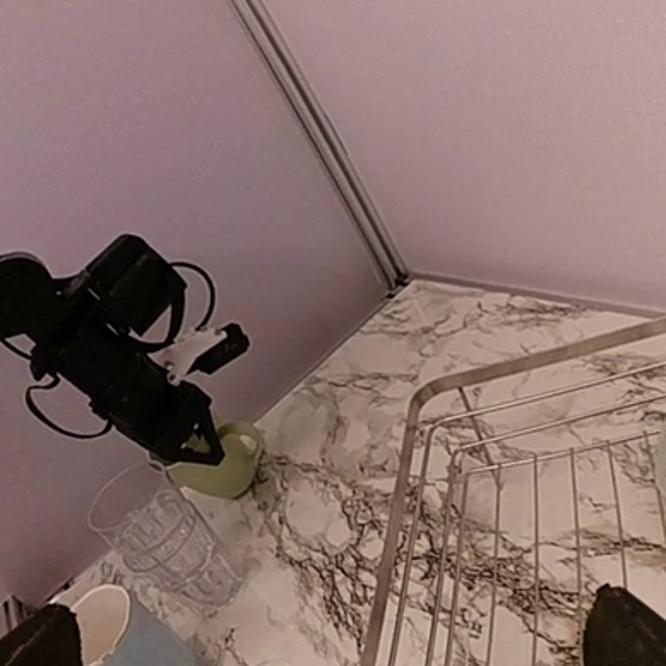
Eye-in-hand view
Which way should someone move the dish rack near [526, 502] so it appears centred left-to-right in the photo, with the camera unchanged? Left.
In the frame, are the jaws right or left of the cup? Right.
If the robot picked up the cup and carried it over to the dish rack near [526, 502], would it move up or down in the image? Up.
